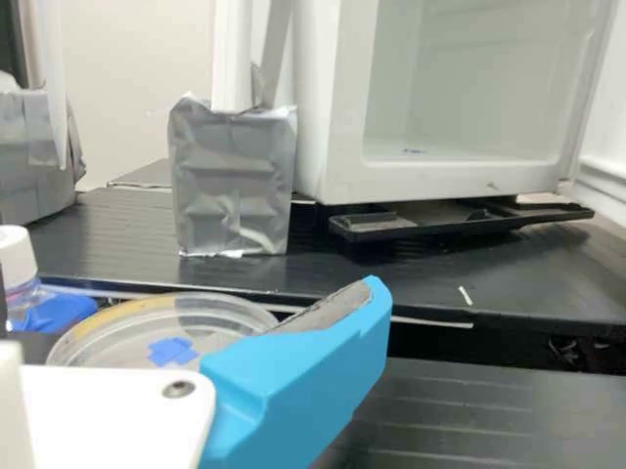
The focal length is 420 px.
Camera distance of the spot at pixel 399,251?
~14.6 inches.
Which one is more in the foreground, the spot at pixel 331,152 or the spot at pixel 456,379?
The spot at pixel 456,379.
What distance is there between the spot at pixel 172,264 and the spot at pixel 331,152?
~5.9 inches.
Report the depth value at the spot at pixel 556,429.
~6.8 inches.
